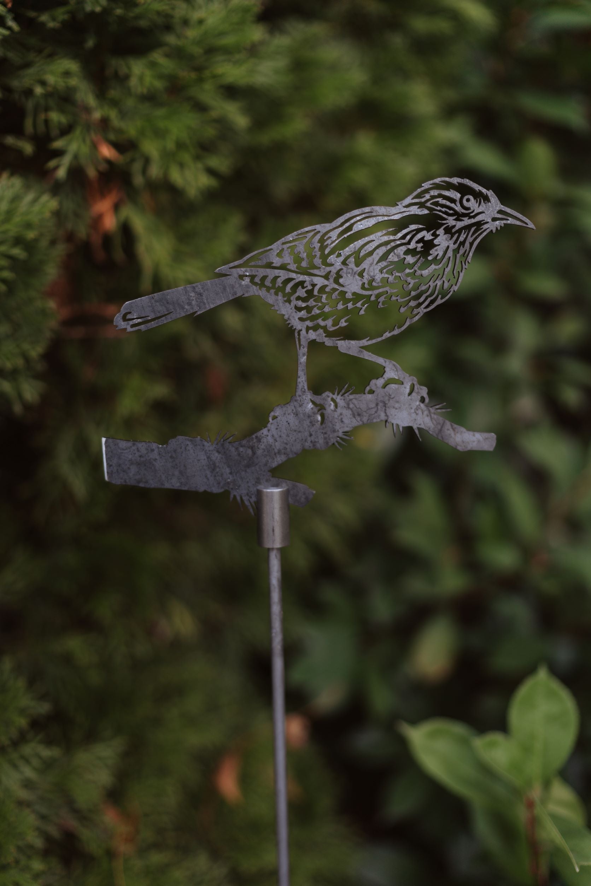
Prompt: In this picture, how far from the camera is the bird sculpture @ column 352, row 274 in cm? A rough figure will do.
Response: 31

Prompt: Longest side of the bird sculpture @ column 352, row 274 — how long in cm? A rough figure will do.
Response: 17

